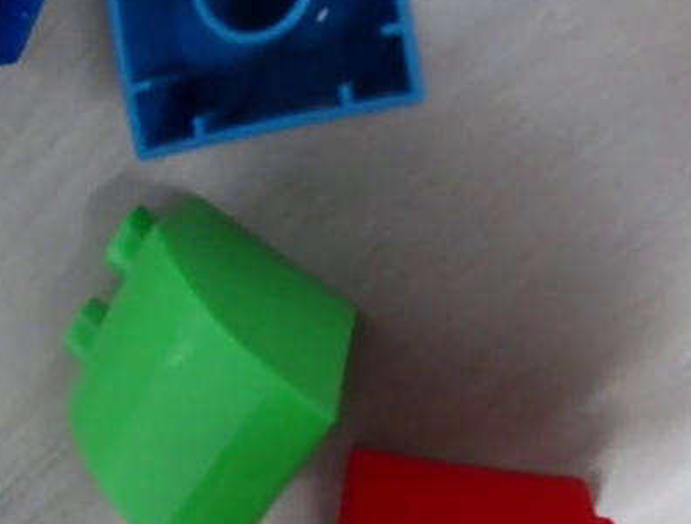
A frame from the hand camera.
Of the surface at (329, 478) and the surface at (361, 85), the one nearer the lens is the surface at (361, 85).
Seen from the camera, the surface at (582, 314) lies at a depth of 9.9 cm.
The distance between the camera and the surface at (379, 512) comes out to 9.4 cm.
